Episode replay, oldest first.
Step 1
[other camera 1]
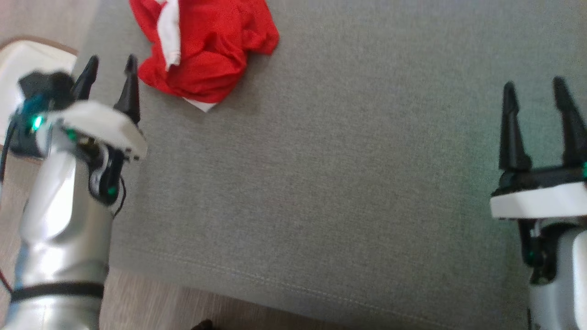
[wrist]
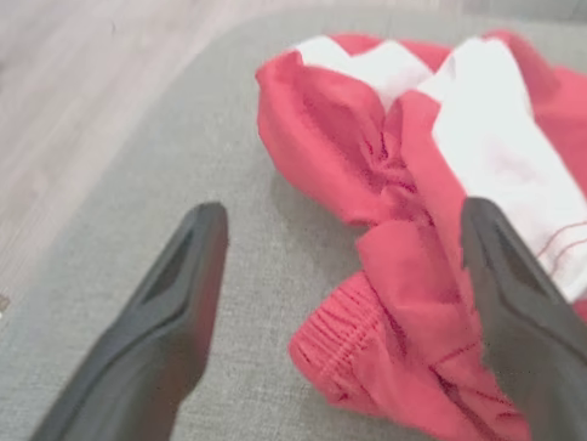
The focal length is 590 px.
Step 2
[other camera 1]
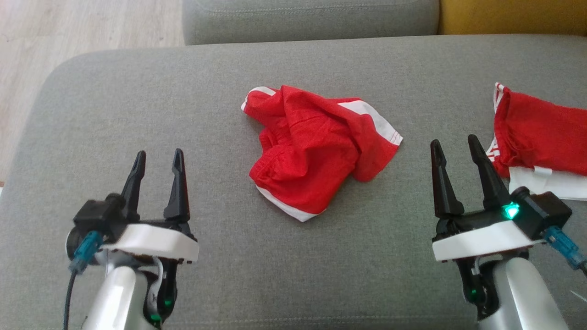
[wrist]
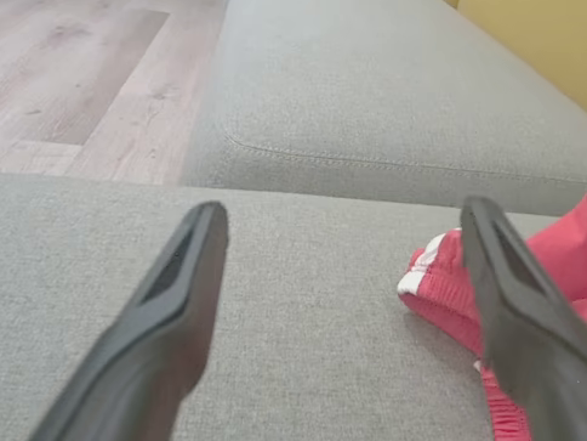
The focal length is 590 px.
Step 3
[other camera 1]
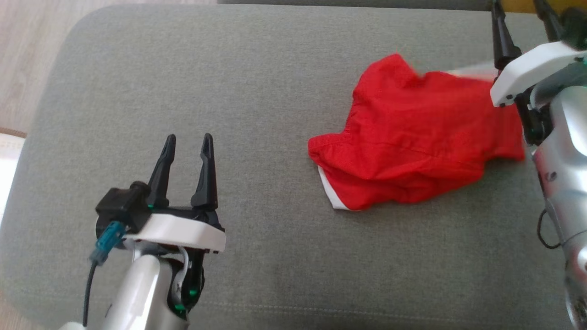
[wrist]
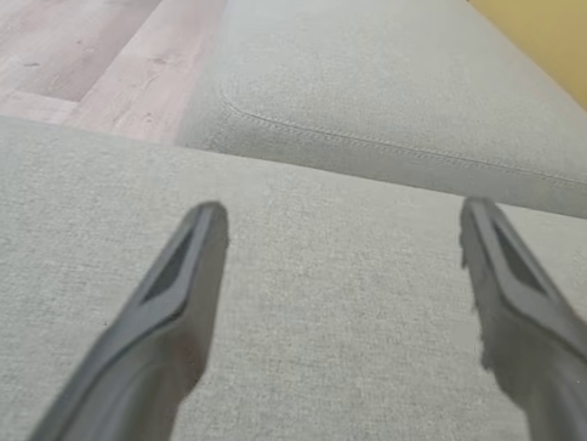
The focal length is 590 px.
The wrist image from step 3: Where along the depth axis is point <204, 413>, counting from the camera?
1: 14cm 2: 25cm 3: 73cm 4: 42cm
2
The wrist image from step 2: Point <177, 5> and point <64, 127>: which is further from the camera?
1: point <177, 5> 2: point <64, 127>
1
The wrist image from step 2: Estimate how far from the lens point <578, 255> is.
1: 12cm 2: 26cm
2
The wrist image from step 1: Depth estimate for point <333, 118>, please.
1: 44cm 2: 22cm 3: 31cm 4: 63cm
2
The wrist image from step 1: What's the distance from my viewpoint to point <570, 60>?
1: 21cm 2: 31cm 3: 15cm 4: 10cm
2
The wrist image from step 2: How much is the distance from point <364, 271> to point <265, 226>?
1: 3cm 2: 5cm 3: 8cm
3
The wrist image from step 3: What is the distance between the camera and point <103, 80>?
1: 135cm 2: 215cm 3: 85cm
1
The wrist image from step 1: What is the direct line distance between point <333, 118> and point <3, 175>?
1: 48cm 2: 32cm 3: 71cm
3
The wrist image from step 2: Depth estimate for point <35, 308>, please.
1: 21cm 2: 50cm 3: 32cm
3
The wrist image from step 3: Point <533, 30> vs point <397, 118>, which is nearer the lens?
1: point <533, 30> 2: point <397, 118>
2
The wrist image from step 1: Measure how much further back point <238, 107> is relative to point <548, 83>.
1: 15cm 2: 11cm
2
